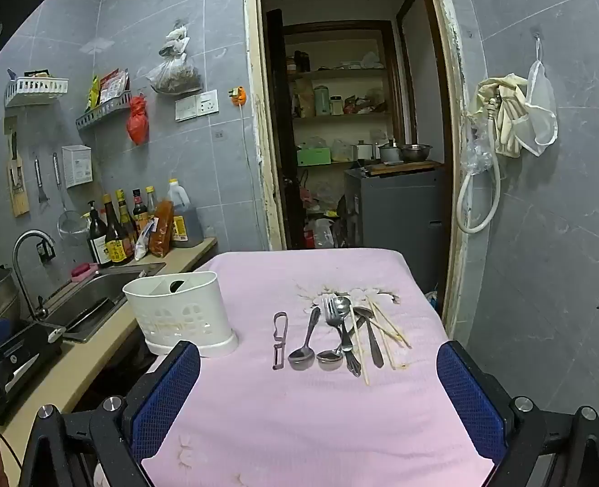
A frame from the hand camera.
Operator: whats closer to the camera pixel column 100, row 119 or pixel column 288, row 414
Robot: pixel column 288, row 414
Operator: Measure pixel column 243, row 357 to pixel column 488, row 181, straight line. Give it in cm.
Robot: around 98.2 cm
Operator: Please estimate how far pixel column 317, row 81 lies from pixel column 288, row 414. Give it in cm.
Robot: around 232.0 cm
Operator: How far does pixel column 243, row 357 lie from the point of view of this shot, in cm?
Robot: around 41.1 cm
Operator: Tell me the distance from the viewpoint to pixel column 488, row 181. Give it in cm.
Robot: around 83.9 cm
